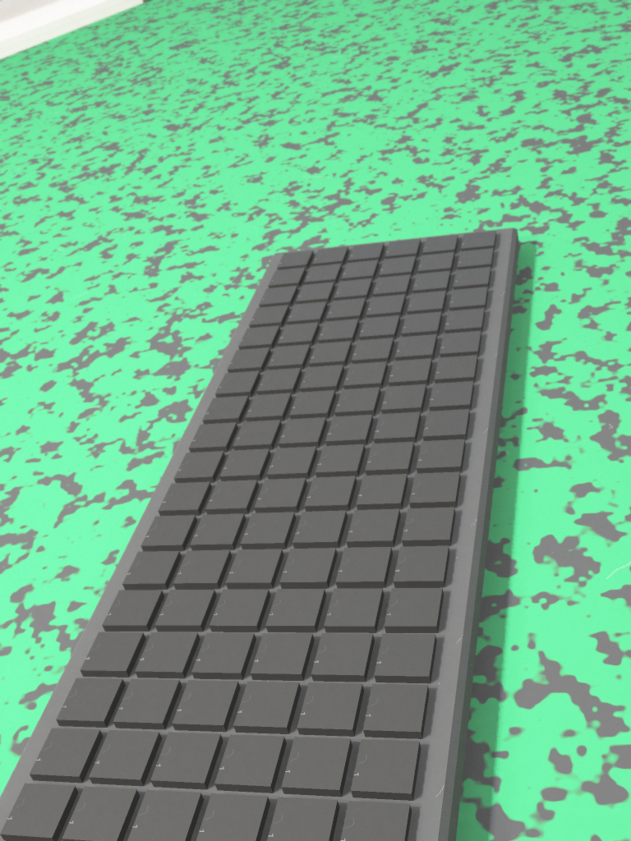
Q: Depth estimate for the surface at (482, 221), please.
[A] 13.5cm
[B] 56.4cm
[C] 27.6cm
[D] 6.6cm
A: [B]
Q: depth of the surface at (625, 824)
[A] 26.2cm
[B] 51.5cm
[C] 13.3cm
A: [A]
Q: From where the camera is, is the surface at (303, 767) the more distant one compared to the surface at (390, 569)?
[A] Yes
[B] No
A: [B]
